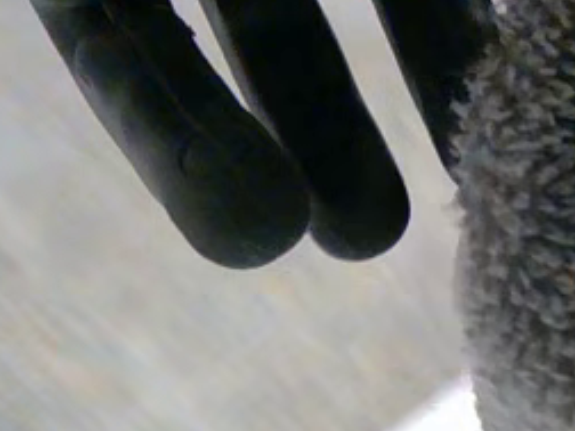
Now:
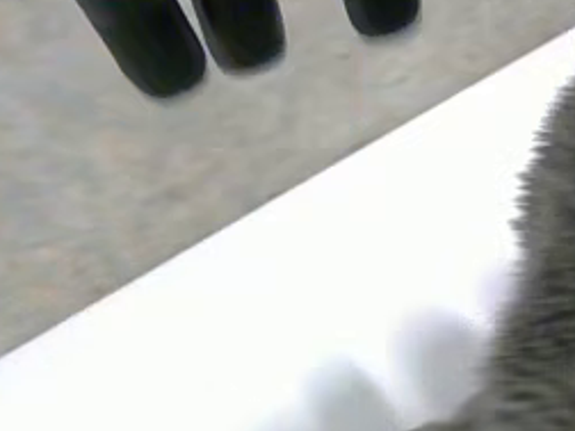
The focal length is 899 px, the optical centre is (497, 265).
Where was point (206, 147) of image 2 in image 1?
[428, 343]
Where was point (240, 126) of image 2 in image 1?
[449, 326]
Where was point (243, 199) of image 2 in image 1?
[454, 375]
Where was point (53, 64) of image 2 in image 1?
[328, 304]
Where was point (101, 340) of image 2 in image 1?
out of view
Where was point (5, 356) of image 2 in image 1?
out of view
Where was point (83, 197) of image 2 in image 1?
[351, 387]
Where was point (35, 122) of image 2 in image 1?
[319, 342]
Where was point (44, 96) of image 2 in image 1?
[324, 325]
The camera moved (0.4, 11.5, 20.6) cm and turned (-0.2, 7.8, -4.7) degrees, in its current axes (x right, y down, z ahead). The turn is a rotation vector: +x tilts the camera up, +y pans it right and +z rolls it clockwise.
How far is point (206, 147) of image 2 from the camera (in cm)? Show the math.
Same point in image 1: (428, 343)
Lens distortion: small
Corrected for the turn = (428, 343) rotated by (0.2, -7.8, 4.7) degrees = (297, 330)
Shift in y = 330 - 147 = 183 px
Pixels from centre = 330 - 265 = 65 px
Depth = (focal length * move down - pixels from centre * move ahead) / shift = (899 * 11.5 - 65 * 20.6) / 183 = (10338.5 - 1339) / 183 = 8999.5 / 183 = 49.2 cm
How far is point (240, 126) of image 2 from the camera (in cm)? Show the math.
Same point in image 1: (449, 326)
Lens distortion: small
Corrected for the turn = (449, 326) rotated by (0.2, -7.8, 4.7) degrees = (320, 315)
Shift in y = 315 - 126 = 189 px
Pixels from centre = 315 - 265 = 50 px
Depth = (focal length * move down - pixels from centre * move ahead) / shift = (899 * 11.5 - 50 * 20.6) / 189 = (10338.5 - 1030) / 189 = 9308.5 / 189 = 49.3 cm
